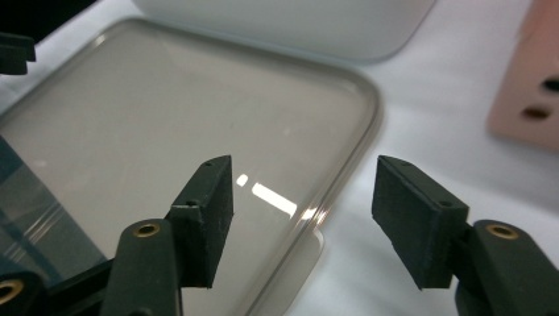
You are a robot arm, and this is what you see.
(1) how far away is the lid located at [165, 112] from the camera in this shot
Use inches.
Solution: 8.4 in
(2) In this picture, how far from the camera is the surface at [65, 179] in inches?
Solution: 8.0 in
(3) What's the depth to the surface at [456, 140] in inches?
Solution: 5.6 in
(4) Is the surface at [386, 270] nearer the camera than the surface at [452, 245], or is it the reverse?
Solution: the surface at [452, 245]
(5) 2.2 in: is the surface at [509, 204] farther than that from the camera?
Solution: yep
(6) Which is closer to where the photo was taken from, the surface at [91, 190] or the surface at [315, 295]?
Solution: the surface at [315, 295]
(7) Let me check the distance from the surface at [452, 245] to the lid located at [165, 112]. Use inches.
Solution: 7.9 in
